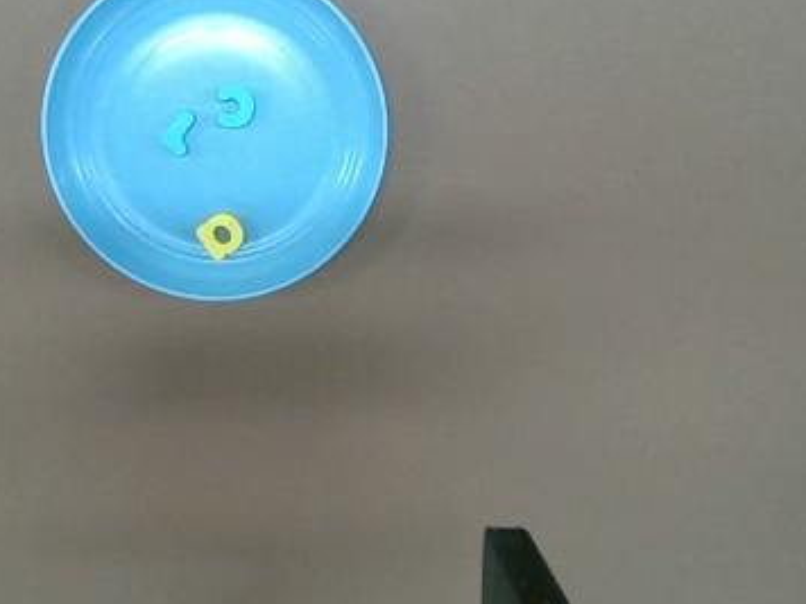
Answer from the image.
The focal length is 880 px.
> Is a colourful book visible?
No.
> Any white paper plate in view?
No.
